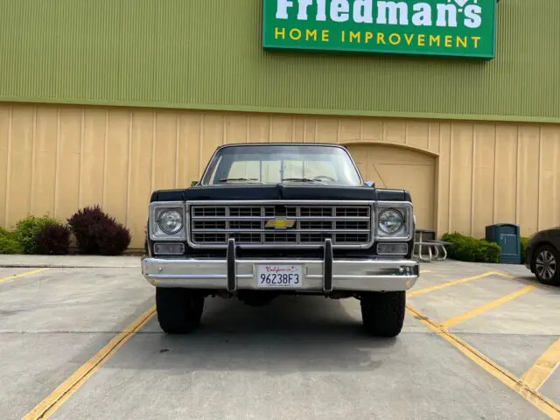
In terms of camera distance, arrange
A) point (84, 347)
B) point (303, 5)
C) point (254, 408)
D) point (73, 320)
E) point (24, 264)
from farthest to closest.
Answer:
point (303, 5), point (24, 264), point (73, 320), point (84, 347), point (254, 408)

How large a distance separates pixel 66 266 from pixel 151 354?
6960mm

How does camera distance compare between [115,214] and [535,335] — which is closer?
[535,335]

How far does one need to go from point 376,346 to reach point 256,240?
1598 mm

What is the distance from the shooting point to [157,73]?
13.1m

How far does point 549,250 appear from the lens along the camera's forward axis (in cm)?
828

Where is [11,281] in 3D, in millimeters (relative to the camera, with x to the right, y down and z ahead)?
(-4740, 1260, 8133)

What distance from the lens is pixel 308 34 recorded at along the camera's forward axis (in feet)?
42.6

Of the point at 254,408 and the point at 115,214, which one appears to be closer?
the point at 254,408

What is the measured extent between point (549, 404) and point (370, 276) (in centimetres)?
155

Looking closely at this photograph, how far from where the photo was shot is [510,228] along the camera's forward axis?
42.1 ft

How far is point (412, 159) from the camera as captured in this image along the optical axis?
1384 cm

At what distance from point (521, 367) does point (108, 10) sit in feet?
44.1

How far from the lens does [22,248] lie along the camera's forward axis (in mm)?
12211

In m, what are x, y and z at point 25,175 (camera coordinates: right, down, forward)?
(-7.27, -0.99, 13.16)

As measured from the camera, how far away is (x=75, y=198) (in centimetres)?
1320

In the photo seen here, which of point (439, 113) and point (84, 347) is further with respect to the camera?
point (439, 113)

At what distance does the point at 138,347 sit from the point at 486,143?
12.4 metres

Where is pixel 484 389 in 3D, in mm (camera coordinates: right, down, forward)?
(1559, 1372, 3512)

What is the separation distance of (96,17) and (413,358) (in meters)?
12.9

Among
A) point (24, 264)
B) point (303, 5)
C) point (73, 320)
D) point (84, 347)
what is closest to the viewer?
point (84, 347)

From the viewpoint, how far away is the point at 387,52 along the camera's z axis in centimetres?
1310

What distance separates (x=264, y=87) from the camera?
13.2 meters
